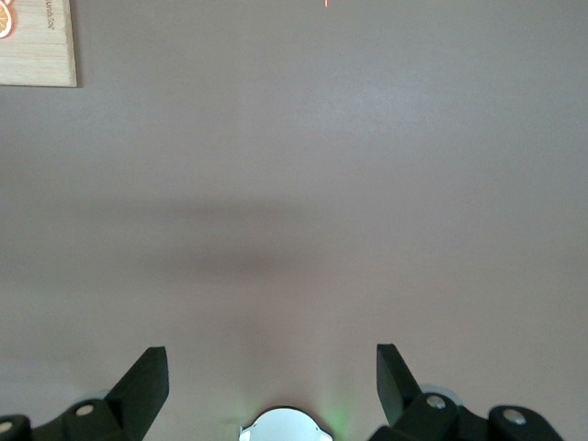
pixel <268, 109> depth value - 58.9 centimeters
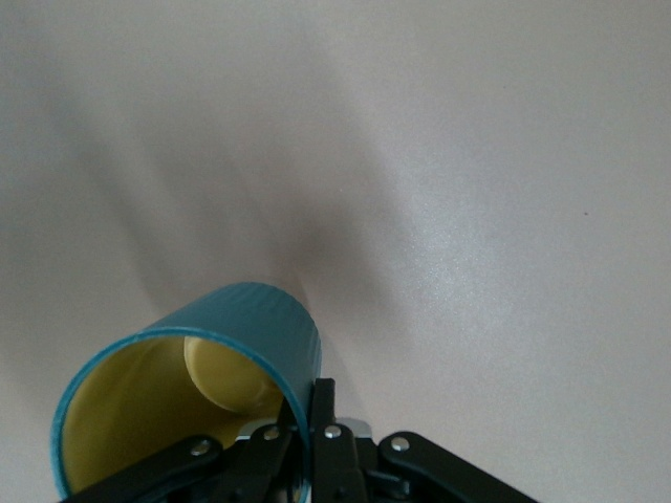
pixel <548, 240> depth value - 22.9 centimeters
